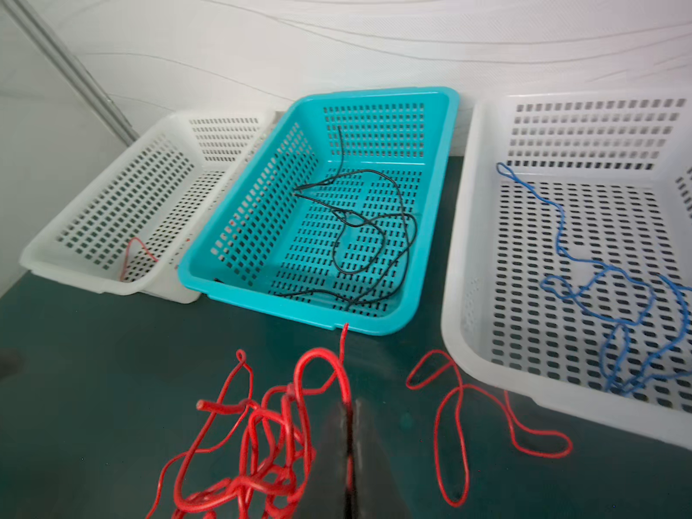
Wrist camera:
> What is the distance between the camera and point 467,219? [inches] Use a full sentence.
The camera is separated from point 467,219 by 10.5 inches.
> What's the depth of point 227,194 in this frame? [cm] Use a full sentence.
The depth of point 227,194 is 37.6 centimeters.
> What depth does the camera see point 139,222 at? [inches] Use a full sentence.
In this image, the depth of point 139,222 is roughly 20.8 inches.
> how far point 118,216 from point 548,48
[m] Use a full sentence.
The distance from point 118,216 to point 548,48 is 0.674 meters.
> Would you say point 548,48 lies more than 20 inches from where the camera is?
No.
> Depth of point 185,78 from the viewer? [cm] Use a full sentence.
Along the camera's viewing axis, point 185,78 is 54.9 centimeters out.
